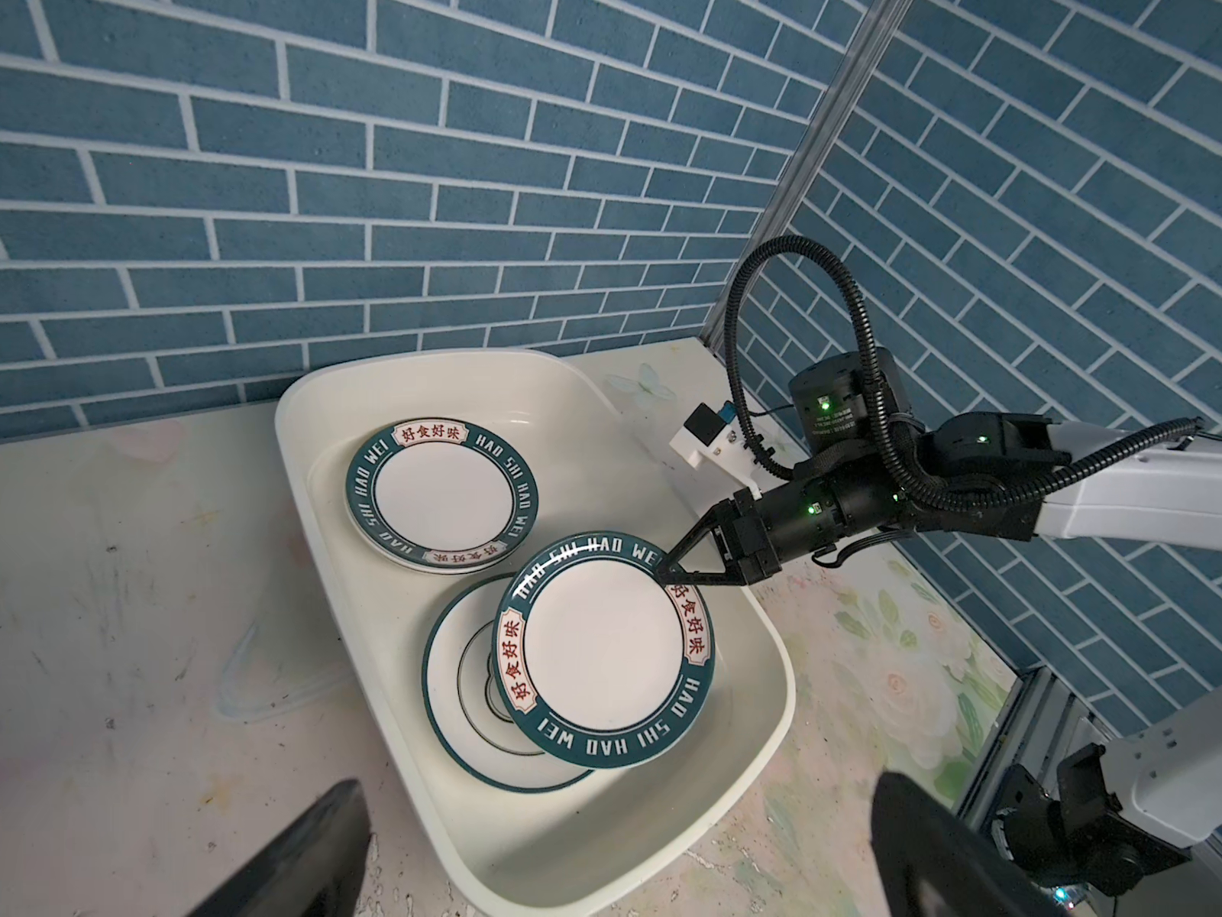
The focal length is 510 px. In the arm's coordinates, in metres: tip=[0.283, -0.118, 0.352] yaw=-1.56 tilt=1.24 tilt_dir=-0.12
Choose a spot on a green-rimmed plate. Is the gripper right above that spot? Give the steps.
Green-rimmed plate: at (611, 651)
Going straight down, the gripper lands: below the picture
Error right in the picture ≈ 0.101 m
Error up in the picture ≈ 0.183 m
Picture right, in the arm's axes = (cos(yaw), sin(yaw)) = (cos(-1.56), sin(-1.56)) = (0.011, -1.000)
Picture up, in the arm's axes = (-sin(yaw), cos(yaw)) = (1.000, 0.011)
Move = error right × picture right + error up × picture up = 0.101 × (0.011, -1.000) + 0.183 × (1.000, 0.011) = (0.184, -0.099) m
New position = tip + move = (0.283, -0.118) + (0.184, -0.099) = (0.467, -0.217) m
Length of the move = √(0.184² + (-0.099)²) = 0.209 m
Lined up (within 0.02 m)? 0.209 ≥ 0.02, so no
